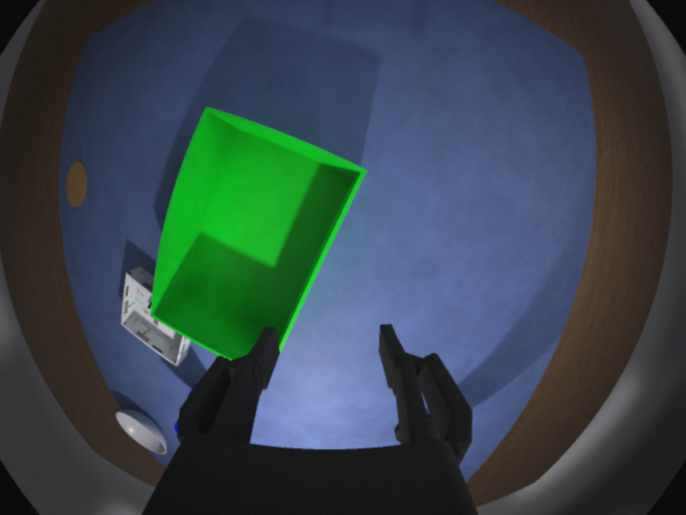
Of the bowl at (141, 431) and the coaster at (77, 183), the one nearer the lens is the coaster.
From the viewpoint of this photo, the tray at (147, 324) is 0.335 m away.
The bin at (247, 232) appears at a camera distance of 0.301 m.
The real-world distance between pixel (543, 350) and the bin at (247, 232) is approximately 0.602 m.
